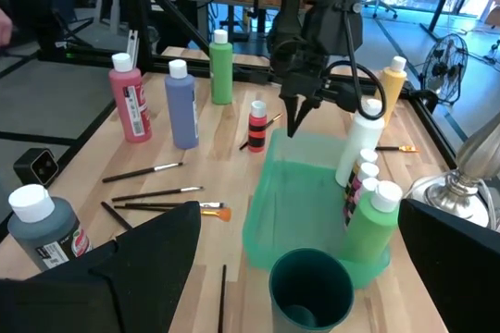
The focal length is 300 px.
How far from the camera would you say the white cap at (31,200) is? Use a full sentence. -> The range from the camera to the white cap at (31,200) is 0.255 m.
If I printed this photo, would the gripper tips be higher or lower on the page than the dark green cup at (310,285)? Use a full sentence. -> In the photo, the gripper tips appear higher than the dark green cup at (310,285).
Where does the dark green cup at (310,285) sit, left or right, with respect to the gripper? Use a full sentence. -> To grasp the dark green cup at (310,285), the jaws have to slide right.
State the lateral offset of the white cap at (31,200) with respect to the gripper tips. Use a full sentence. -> The lateral offset of the white cap at (31,200) from the gripper fingertips is 0.224 m to the left.
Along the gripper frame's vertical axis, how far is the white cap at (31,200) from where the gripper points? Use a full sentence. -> The TCP, moving up or down in the gripper's own frame to center on the white cap at (31,200), needs to go 0.063 m down.
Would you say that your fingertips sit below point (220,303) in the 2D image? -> No.
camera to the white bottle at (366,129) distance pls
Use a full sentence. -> From where the picture was taken, the white bottle at (366,129) is about 0.459 m away.
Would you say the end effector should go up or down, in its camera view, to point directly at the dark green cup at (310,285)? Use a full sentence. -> To be aimed dead at the dark green cup at (310,285), I should move in my camera view down.
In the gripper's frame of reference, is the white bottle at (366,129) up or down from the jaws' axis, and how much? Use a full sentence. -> The TCP, moving up or down in the gripper frame to center on the white bottle at (366,129), needs to go 0.056 m down.
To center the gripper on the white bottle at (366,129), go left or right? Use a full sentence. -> With respect to the fingers, the white bottle at (366,129) is located on the right.
